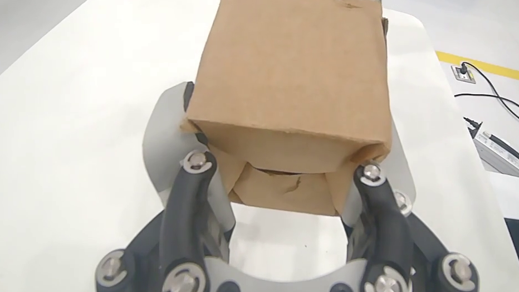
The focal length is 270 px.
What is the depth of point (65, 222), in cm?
20.5
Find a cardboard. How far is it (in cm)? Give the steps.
Position in the image: (290, 97)
Edges: (195, 82), (390, 116)
Apparent size = √((390 - 195)² + (116 - 82)²) = 198 px
Physical size ≈ 7.2 cm
Distance from the camera = focal length · physical size / apparent size = 270 · 7.2 / 198 = 9.8 cm
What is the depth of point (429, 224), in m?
0.270
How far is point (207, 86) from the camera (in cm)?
9.8
